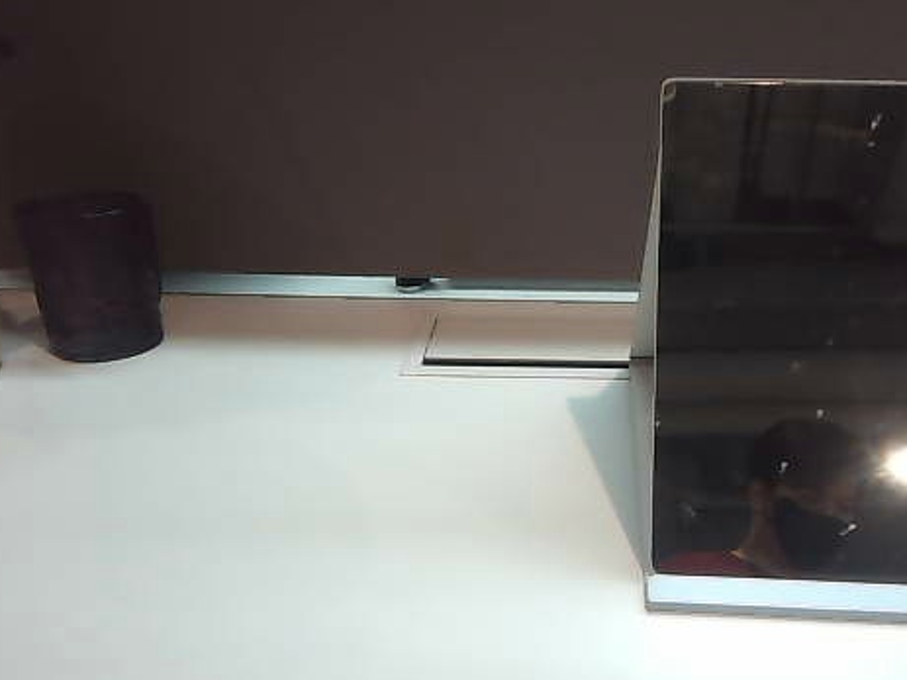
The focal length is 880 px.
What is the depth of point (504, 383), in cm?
58.1
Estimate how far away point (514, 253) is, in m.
0.714
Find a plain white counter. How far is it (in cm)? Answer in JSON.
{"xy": [204, 602], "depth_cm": 37.6}
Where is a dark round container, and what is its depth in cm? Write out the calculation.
Location: (91, 277)
Endpoints: (80, 193), (106, 361)
Apparent size = √((106 − 80)² + (361 − 193)²) = 170 px
Real size ≈ 11.4 cm
Distance from the camera = focal length × real size / apparent size = 880 × 11.4 / 170 = 59.0 cm
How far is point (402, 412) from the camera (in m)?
0.541
